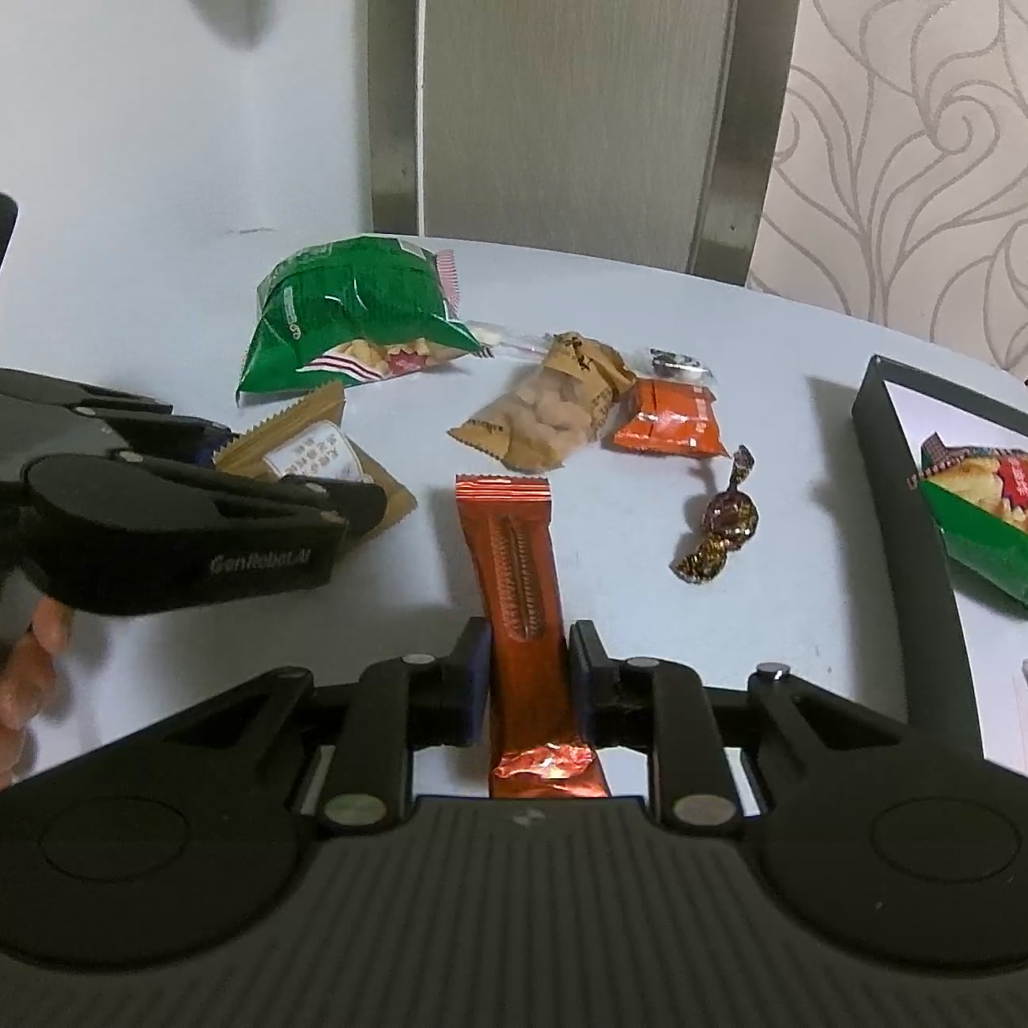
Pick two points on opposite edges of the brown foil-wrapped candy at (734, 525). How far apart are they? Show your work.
Real span: about 2.2 cm
Edge pixels: (706, 509), (753, 535)
Span in pixels = sqrt((753 - 706)^2 + (535 - 509)^2) = 54 px
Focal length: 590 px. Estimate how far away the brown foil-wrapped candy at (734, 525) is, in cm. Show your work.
Depth = focal length * real span / span in pixels = 590 * 2.2 / 54 = 24.0 cm
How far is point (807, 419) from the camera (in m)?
0.312
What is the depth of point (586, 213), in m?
0.509
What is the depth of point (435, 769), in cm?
16.2
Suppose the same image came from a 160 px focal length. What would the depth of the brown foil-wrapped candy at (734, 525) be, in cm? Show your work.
Depth = focal length * real span / span in pixels = 160 * 2.2 / 54 = 6.5 cm
